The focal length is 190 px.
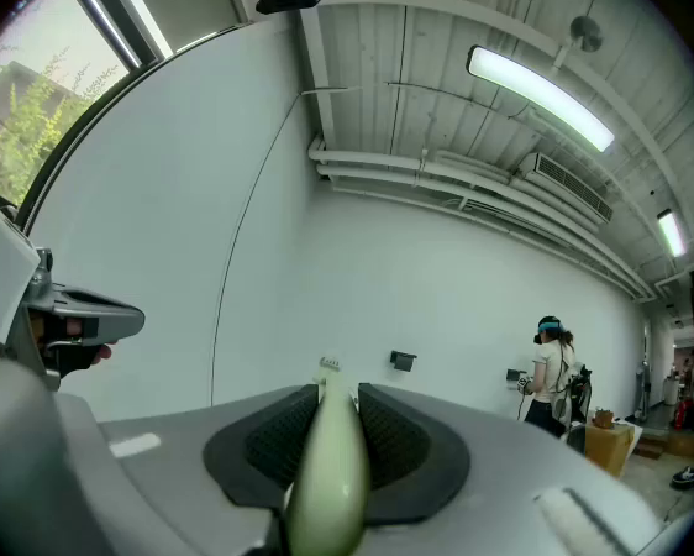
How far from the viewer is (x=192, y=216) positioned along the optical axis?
60.6 cm

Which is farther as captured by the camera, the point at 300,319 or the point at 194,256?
the point at 300,319

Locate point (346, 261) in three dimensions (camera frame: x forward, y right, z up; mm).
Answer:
(1673, -5, 150)

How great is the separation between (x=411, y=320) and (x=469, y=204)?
135.6 centimetres

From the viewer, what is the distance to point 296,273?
1.65 m

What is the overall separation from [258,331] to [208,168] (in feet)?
3.59

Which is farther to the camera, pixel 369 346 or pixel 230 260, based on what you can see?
pixel 369 346

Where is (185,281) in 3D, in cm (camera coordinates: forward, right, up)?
(62.7, -66.9, -0.2)

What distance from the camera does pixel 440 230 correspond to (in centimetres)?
174.9

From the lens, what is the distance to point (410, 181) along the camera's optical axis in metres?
1.56

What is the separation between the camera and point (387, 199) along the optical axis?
6.250 feet

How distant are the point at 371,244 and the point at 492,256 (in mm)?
1245

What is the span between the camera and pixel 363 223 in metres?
1.81

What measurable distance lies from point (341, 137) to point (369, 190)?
615mm

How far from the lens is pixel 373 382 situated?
1309mm

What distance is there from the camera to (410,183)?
1580 mm

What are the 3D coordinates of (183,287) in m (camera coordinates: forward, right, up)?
(0.617, -0.675, -0.027)

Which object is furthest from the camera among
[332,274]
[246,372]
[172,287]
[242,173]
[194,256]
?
[332,274]

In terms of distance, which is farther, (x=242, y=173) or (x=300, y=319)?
(x=300, y=319)

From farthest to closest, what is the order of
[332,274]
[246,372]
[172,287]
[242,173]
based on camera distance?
[332,274], [246,372], [242,173], [172,287]

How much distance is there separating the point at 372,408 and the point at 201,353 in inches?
40.67

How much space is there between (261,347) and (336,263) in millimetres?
959

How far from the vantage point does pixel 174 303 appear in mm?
576
